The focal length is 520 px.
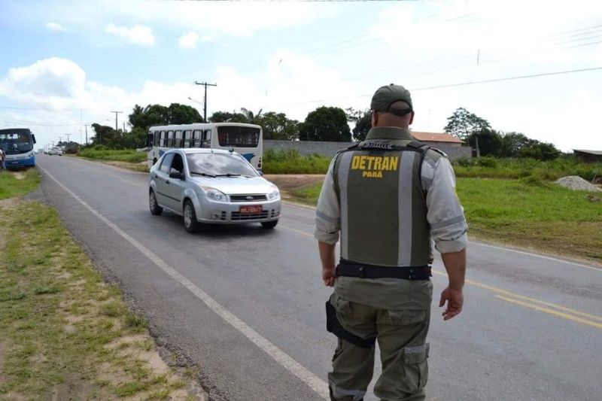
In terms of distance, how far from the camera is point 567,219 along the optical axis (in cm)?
1316

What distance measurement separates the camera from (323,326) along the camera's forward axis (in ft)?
16.0

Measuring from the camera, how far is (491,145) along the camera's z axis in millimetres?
74000

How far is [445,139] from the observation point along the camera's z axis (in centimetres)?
7825

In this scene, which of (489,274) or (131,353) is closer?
(131,353)

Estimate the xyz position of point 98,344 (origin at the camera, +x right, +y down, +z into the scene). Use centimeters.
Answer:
(-168, 120, 429)

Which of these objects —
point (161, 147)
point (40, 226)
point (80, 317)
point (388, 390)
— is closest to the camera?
point (388, 390)

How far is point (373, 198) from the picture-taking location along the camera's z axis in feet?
8.34

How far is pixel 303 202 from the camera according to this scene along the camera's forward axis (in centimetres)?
1828

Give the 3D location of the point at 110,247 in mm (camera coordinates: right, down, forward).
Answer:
(-3073, 764, 8328)

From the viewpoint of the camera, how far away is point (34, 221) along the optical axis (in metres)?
11.0

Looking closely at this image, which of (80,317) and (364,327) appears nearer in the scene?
(364,327)

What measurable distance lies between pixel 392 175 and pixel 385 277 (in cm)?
50

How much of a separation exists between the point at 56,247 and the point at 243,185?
3.55 m

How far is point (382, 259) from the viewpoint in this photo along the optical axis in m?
2.56

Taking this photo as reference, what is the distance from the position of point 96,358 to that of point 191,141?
23.0 m

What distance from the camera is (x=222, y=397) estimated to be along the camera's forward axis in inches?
136

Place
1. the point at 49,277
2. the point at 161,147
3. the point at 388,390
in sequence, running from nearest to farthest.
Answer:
the point at 388,390 < the point at 49,277 < the point at 161,147

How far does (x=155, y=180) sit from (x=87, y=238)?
3.36 metres

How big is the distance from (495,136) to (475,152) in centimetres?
707

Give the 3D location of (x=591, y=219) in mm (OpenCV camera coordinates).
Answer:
(7409, 479, 13172)

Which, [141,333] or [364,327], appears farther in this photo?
[141,333]

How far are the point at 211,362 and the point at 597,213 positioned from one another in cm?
1330
